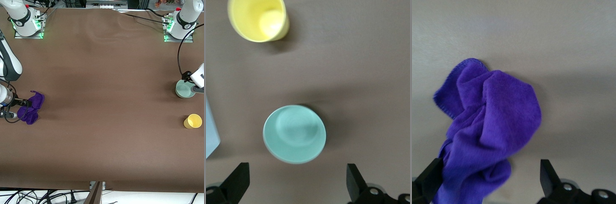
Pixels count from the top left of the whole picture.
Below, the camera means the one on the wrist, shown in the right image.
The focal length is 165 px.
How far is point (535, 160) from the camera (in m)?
0.216
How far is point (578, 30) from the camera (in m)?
0.178
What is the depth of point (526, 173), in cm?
22.1
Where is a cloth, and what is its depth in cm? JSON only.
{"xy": [490, 128], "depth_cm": 14.1}
